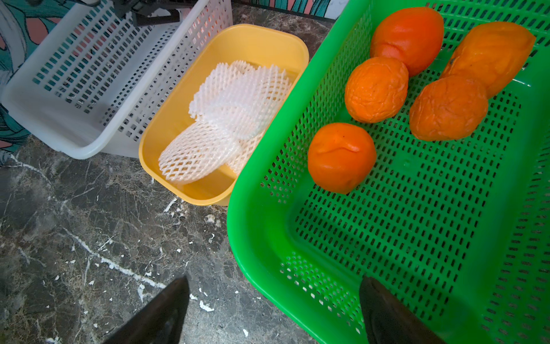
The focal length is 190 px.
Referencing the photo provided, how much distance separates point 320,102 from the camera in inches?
8.45

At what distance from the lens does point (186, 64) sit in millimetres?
283

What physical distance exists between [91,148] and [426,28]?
396mm

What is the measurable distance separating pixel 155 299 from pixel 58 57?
0.473 m

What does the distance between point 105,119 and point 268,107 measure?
0.370 m

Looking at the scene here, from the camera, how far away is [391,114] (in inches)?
8.75

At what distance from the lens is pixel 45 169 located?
0.385 metres

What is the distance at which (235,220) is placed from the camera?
6.52 inches

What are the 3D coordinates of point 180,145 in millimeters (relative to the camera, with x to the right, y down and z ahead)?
(-117, -38, 245)

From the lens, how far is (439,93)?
0.197 m

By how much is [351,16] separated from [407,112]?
0.134 m

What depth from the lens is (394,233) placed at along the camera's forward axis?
0.217 metres

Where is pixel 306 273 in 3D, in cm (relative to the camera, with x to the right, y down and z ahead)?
(3.2, 8.6, 18.4)

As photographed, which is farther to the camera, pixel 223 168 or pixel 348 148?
pixel 223 168

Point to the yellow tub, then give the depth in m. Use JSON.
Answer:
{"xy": [259, 39], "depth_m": 0.285}

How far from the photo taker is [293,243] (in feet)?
0.760

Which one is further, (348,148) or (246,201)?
(348,148)

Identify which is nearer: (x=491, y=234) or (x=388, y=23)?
(x=491, y=234)
